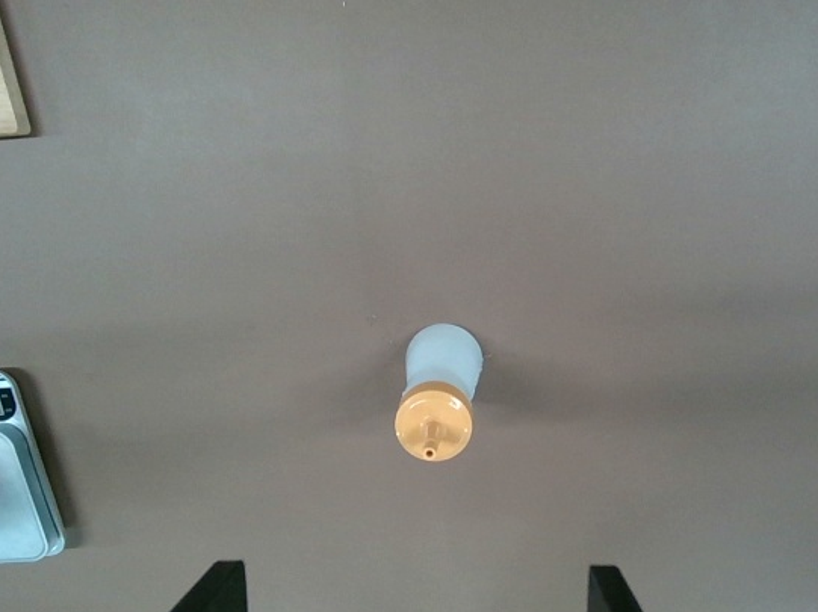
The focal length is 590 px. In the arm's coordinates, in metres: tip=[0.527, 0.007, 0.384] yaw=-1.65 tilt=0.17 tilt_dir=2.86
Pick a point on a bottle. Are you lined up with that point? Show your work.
Bottle: pixel (434, 398)
Going straight down, the gripper lands at: (458, 312)
Offset right in the picture: about -0.012 m
Offset up in the picture: about -0.027 m
Picture right, in the arm's axes = (cos(yaw), sin(yaw)) = (cos(-1.65), sin(-1.65)) = (-0.079, -0.997)
Picture up, in the arm's axes = (-sin(yaw), cos(yaw)) = (0.997, -0.079)
Move = offset right * picture right + offset up * picture up = -0.012 * (-0.079, -0.997) + (-0.027) * (0.997, -0.079) = (-0.026, 0.014) m
New position = tip + move = (0.527, 0.007) + (-0.026, 0.014) = (0.501, 0.021) m
Length of the move = sqrt((-0.026)^2 + 0.014^2) = 0.030 m
Lined up (within 0.02 m)? 0.030 >= 0.02, so no
